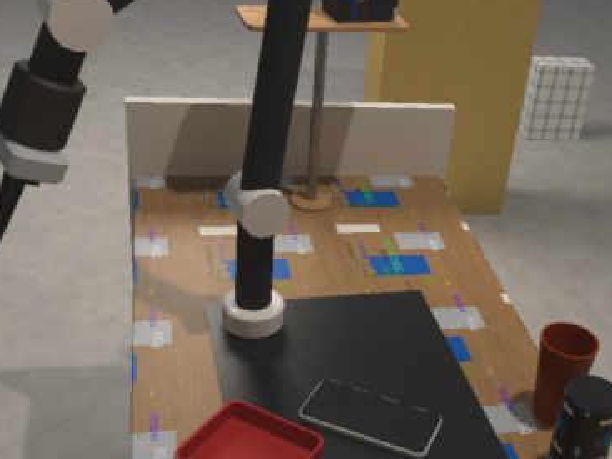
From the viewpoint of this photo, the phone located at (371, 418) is 1.090 m away.
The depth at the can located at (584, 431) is 0.965 m.
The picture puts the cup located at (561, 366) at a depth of 1.053 m.
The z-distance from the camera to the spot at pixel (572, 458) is 0.987 m.
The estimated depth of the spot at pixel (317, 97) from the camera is 1.462 m.
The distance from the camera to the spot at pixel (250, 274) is 1.193 m.
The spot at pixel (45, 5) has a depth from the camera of 0.942 m.
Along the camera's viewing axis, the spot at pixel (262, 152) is 1.112 m out.
